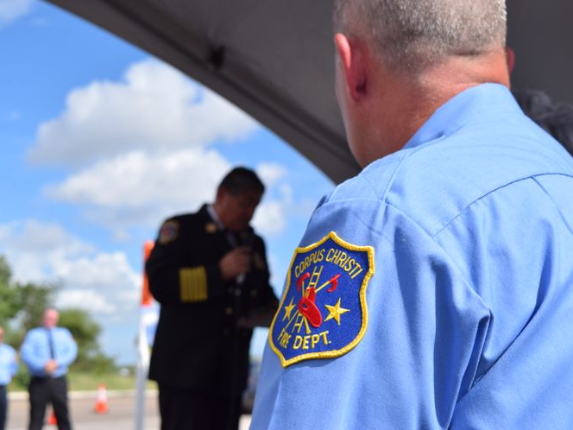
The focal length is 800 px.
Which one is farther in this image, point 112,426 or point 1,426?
point 112,426

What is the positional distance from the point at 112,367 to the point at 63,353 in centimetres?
3610

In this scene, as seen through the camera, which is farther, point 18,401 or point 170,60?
point 18,401

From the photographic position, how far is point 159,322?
11.2 ft

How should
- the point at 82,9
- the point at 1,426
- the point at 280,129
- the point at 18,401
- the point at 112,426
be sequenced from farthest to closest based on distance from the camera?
the point at 18,401 > the point at 112,426 > the point at 1,426 > the point at 280,129 > the point at 82,9

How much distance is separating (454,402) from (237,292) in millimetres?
2662

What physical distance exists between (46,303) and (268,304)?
4558 cm

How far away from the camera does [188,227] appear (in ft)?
11.2

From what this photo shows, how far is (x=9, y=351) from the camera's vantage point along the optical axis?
10830 mm

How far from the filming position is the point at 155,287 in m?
3.27

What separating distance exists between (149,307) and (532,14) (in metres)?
3.29

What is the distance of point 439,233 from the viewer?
31.4 inches

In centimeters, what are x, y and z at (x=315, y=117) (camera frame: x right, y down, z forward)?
(14, -46, 373)

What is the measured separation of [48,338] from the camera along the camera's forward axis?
9691 millimetres

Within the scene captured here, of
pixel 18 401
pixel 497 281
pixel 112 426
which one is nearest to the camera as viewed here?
pixel 497 281

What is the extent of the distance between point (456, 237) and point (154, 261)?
2.64m

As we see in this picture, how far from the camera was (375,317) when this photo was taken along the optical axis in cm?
79

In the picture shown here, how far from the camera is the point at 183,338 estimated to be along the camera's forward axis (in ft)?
10.8

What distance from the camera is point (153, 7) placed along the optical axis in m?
3.16

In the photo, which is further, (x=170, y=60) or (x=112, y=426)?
(x=112, y=426)

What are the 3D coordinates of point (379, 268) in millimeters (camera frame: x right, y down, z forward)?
(93, 53, 796)

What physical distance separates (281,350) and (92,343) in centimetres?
4984

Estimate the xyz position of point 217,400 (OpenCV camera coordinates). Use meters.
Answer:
(-0.29, 0.77, 3.32)
